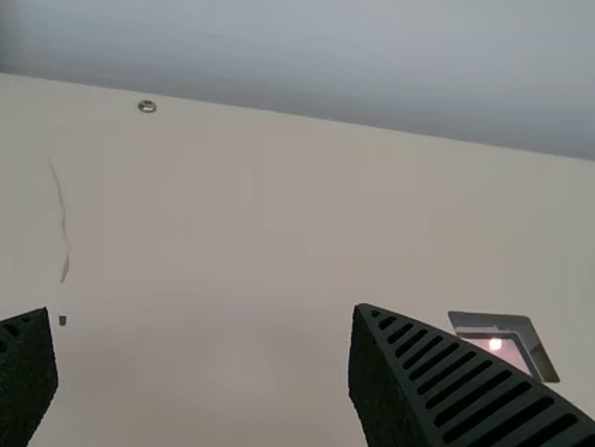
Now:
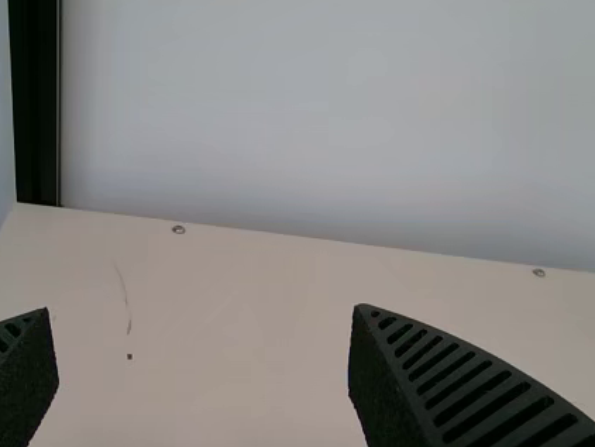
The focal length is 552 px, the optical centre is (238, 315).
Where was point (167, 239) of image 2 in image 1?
[128, 121]
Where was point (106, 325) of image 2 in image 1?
[33, 262]
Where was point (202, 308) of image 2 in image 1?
[174, 230]
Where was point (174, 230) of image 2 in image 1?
[140, 107]
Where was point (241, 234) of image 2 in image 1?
[233, 112]
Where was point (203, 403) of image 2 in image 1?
[171, 392]
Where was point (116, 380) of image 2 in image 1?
hidden
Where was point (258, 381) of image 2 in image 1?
[251, 350]
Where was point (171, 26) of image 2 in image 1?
out of view
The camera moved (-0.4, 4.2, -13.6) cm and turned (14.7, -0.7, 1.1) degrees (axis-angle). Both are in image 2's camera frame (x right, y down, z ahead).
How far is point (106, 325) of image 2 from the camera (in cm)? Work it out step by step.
Match in image 1: (33, 262)
Lens distortion: small
Corrected for the turn = (33, 262) rotated by (-14.7, 0.7, -1.1) degrees = (39, 408)
Parallax in y = 408 - 325 = 83 px
Pixels from centre = 408 - 315 = 93 px
Depth = (focal length * move down - pixels from centre * move ahead) / parallax = (552 * 4.2 - 93 * (-13.6)) / 83 = (2318.4 - (-1264.8)) / 83 = 3583.2 / 83 = 43.2 cm
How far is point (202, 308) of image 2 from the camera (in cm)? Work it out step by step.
Match in image 1: (174, 230)
Lens distortion: small
Corrected for the turn = (174, 230) rotated by (-14.7, 0.7, -1.1) degrees = (181, 374)
Parallax in y = 374 - 308 = 66 px
Pixels from centre = 374 - 315 = 59 px
Depth = (focal length * move down - pixels from centre * move ahead) / parallax = (552 * 4.2 - 59 * (-13.6)) / 66 = (2318.4 - (-802.4)) / 66 = 3120.8 / 66 = 47.3 cm
